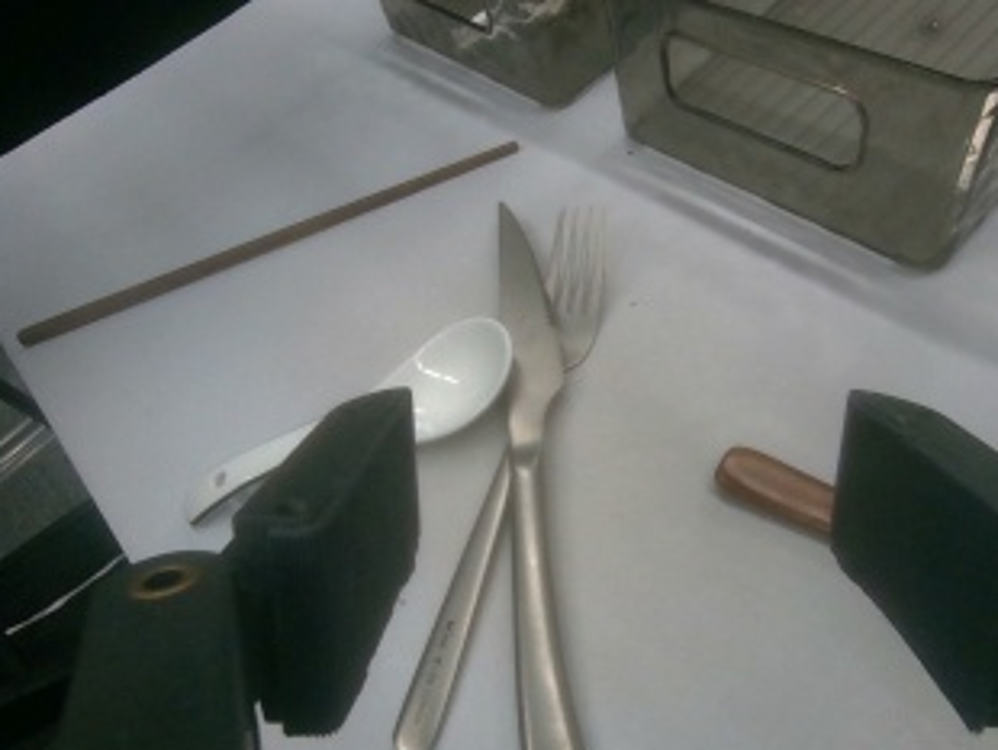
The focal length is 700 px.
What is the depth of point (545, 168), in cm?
32.0
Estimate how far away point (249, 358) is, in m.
0.29
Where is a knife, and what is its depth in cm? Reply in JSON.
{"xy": [552, 738], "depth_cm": 18.7}
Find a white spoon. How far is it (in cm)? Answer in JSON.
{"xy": [455, 371], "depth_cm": 24.9}
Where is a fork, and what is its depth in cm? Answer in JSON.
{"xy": [574, 278], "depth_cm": 27.8}
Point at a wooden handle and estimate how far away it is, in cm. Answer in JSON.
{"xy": [754, 478], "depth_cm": 21.1}
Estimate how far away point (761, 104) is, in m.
0.30
